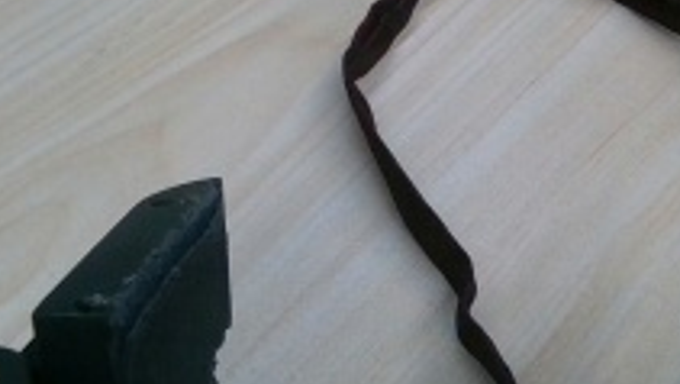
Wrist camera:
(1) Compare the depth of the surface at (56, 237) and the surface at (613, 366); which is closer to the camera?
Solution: The nearer one is the surface at (613, 366).
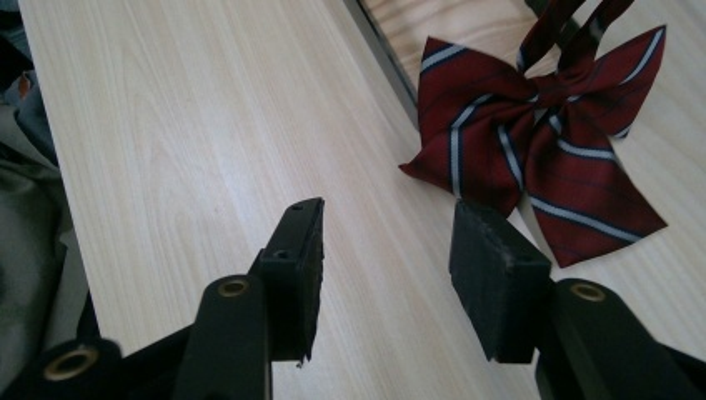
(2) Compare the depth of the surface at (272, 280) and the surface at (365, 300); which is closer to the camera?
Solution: The nearer one is the surface at (272, 280).
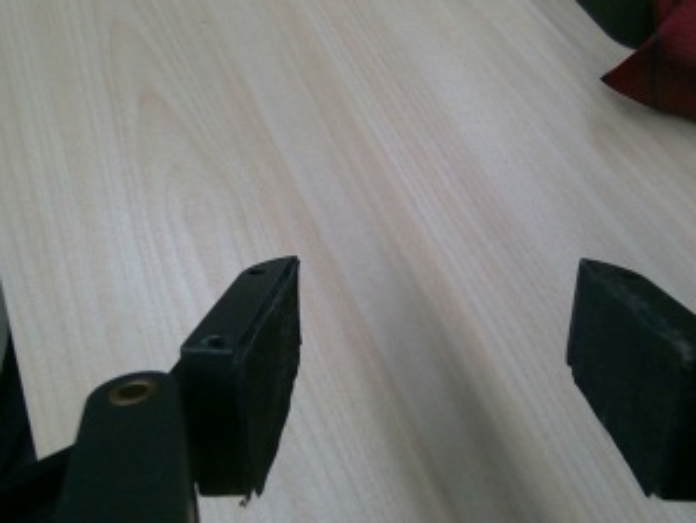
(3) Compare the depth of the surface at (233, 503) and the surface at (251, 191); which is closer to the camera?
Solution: The nearer one is the surface at (233, 503).
